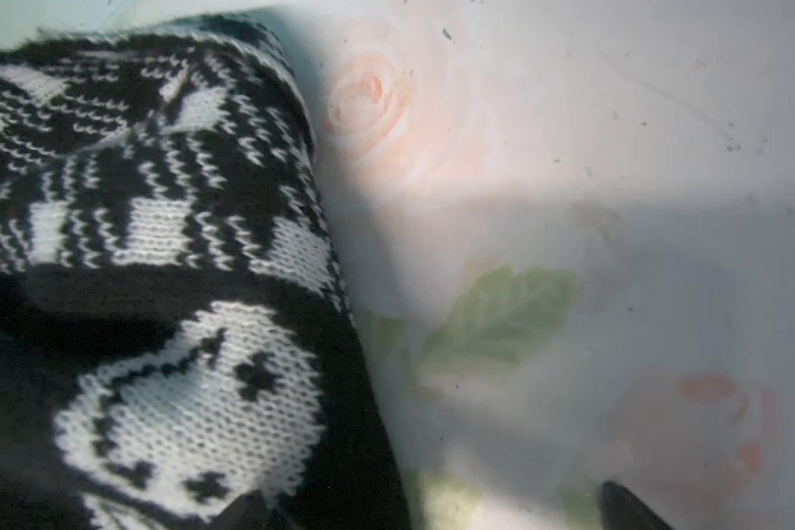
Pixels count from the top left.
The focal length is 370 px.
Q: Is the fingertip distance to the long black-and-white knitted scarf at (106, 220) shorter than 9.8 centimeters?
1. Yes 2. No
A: 2
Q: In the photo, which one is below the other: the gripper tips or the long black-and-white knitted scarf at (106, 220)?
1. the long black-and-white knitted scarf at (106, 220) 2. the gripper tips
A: 2
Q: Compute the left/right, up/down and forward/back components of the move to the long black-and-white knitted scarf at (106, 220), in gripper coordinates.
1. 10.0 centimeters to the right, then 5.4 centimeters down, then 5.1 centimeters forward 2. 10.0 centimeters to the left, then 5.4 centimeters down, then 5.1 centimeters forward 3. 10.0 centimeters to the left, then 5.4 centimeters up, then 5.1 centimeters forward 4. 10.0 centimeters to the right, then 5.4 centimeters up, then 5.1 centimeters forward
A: 3
